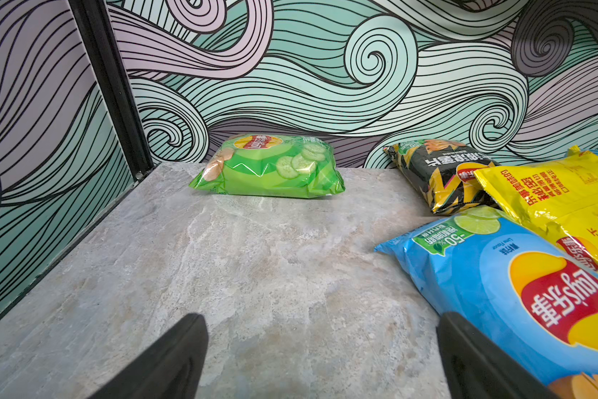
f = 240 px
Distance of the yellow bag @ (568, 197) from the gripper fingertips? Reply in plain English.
36.2 cm away.
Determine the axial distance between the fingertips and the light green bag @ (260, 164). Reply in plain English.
Approximately 25.8 cm.
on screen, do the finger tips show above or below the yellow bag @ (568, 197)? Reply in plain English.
In the camera image, the finger tips are below the yellow bag @ (568, 197).
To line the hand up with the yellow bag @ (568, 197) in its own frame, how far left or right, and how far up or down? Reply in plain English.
It's 30.1 cm right and 5.5 cm down in the gripper's frame.
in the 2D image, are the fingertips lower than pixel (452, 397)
No.
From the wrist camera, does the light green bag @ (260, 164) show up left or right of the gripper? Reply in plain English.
Left.
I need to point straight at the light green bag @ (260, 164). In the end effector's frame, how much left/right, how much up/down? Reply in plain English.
Move 8.7 cm left and 4.0 cm down.
